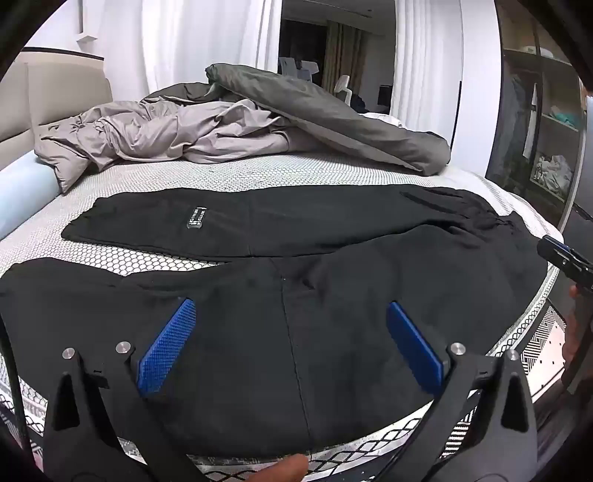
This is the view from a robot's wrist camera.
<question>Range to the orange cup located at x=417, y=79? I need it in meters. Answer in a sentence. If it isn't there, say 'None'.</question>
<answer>None</answer>
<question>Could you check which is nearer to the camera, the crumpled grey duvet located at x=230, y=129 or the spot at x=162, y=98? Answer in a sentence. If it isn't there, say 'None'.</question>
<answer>The nearer to the camera, of the crumpled grey duvet located at x=230, y=129 and the spot at x=162, y=98, is the crumpled grey duvet located at x=230, y=129.</answer>
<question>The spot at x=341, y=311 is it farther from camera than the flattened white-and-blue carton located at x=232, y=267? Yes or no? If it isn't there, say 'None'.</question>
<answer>None</answer>
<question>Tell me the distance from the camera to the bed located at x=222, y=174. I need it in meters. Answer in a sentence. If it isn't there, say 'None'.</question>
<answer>From the lens, the bed located at x=222, y=174 is about 0.614 meters away.</answer>
